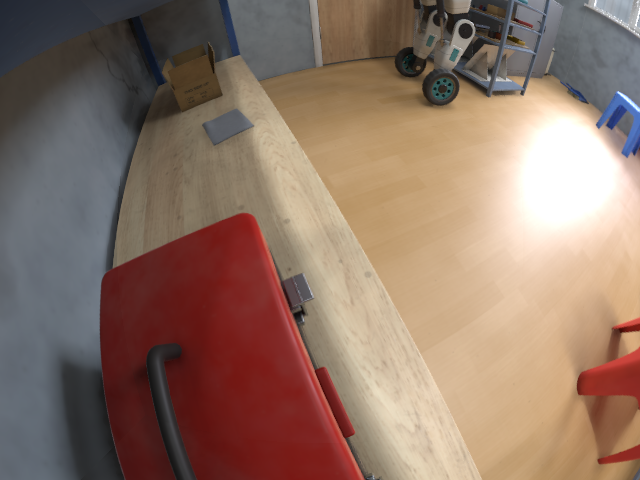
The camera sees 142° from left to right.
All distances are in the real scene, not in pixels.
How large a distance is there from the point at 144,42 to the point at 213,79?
722 mm

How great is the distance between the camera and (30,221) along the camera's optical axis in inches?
10.06

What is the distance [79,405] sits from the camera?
23.3 centimetres

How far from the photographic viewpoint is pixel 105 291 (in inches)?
8.46

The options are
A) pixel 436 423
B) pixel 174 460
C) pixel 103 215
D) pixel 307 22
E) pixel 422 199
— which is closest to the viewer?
pixel 174 460

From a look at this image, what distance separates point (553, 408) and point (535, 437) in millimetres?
97

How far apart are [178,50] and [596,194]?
242.3 centimetres

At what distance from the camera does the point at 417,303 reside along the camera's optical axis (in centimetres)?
61.0

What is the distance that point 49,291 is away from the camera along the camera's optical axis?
0.273 m

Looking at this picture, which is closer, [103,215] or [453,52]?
[103,215]

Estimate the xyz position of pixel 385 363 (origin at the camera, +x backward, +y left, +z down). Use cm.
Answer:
(-32.5, -9.1, 17.2)

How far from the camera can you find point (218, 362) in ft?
0.576

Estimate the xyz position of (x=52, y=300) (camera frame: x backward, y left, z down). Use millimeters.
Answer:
(-274, 477, 108)

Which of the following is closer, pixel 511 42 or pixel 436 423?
pixel 436 423

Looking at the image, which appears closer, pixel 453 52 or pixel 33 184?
pixel 33 184

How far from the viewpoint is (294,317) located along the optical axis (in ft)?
0.858

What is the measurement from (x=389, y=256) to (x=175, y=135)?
769 mm

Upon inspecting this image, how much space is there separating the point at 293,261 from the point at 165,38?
155.2 centimetres

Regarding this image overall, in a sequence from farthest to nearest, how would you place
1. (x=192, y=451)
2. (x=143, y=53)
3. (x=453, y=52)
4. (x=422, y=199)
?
(x=143, y=53) → (x=453, y=52) → (x=422, y=199) → (x=192, y=451)

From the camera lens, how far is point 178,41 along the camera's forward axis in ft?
3.356

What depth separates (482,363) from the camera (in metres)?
0.502

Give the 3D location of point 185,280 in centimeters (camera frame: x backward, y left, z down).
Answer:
(-21.7, 12.5, 3.8)

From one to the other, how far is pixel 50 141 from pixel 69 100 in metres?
0.183
